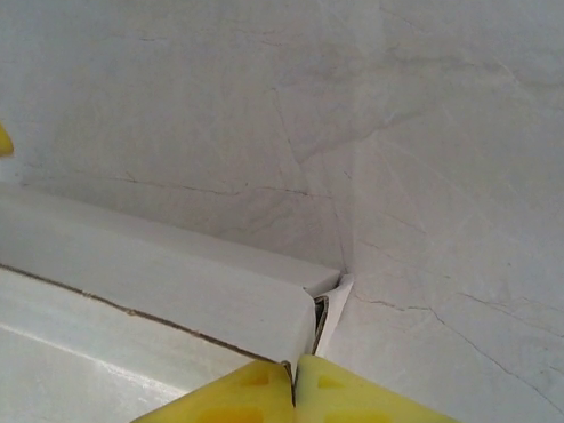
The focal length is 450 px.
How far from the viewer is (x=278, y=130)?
0.770 ft

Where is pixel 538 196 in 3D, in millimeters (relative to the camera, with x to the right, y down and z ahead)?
(120, -7, 208)

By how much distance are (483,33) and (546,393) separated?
17.2 centimetres

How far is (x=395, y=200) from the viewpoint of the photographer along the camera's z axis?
22.1 centimetres

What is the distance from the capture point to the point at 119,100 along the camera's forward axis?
0.255 m

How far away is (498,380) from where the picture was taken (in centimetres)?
20.7

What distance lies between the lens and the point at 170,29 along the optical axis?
0.823 feet

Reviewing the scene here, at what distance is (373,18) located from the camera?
22.8cm

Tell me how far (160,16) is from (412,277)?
7.75 inches

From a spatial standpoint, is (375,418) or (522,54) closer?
(375,418)

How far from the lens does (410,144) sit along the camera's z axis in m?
0.221

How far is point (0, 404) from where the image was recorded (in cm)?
25.8

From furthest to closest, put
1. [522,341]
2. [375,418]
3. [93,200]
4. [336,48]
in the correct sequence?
[93,200] > [336,48] > [522,341] > [375,418]

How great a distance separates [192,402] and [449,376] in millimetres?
173

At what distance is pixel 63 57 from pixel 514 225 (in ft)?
0.862

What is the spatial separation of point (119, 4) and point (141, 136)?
0.080 metres

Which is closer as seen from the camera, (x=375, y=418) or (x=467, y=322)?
(x=375, y=418)

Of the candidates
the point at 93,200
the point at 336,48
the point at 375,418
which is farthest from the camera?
the point at 93,200

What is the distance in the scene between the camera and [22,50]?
10.61 inches

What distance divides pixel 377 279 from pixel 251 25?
0.149 metres

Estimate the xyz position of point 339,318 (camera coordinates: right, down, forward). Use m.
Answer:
(0.029, 0.053, 0.222)

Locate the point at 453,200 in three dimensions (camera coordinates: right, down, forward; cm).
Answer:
(8.3, -0.5, 21.5)

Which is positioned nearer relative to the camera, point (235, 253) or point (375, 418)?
point (375, 418)
